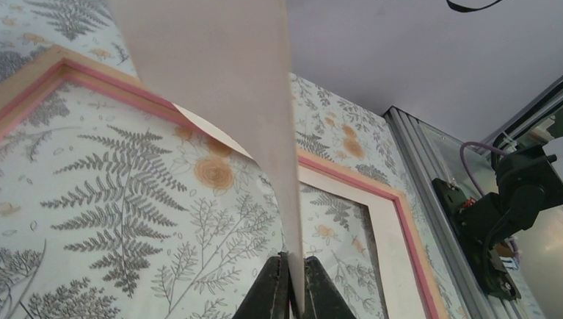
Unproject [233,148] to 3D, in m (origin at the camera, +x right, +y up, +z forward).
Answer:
(-0.054, 0.012, 0.353)

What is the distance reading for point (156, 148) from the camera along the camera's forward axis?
304mm

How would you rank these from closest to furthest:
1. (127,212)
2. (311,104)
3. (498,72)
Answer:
(127,212)
(311,104)
(498,72)

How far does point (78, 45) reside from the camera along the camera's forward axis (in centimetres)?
34.7

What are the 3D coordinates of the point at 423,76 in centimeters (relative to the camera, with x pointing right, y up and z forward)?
(29.3, 17.2, 65.0)

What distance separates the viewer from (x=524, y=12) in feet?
1.847

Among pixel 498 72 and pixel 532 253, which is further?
pixel 498 72

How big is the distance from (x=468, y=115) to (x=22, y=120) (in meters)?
0.797

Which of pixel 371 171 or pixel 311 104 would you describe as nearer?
pixel 371 171

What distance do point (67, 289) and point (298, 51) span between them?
52.7cm

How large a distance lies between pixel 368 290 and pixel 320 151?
0.191m

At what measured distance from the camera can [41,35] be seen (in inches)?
12.91

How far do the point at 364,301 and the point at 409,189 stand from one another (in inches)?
9.59

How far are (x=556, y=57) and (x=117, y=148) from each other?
80.2 cm

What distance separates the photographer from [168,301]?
21.9cm

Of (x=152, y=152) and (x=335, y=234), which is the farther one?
(x=335, y=234)

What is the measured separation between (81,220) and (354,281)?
24.4 centimetres

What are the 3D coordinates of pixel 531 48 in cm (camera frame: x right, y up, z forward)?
(49.2, 21.8, 61.1)

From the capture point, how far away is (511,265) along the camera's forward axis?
1.571 feet

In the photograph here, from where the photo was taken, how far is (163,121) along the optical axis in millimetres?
331

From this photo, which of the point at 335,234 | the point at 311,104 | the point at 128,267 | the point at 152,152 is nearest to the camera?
the point at 128,267

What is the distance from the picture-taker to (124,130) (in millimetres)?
299

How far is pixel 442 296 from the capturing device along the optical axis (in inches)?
14.34
